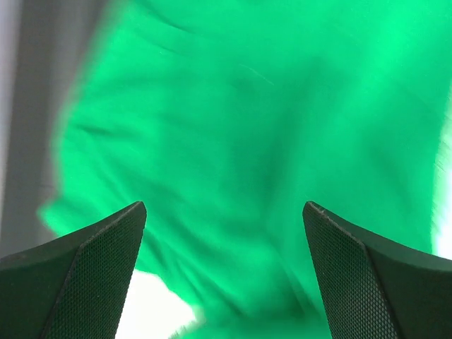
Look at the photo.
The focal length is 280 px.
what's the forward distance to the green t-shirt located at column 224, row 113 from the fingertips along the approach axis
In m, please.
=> 0.098
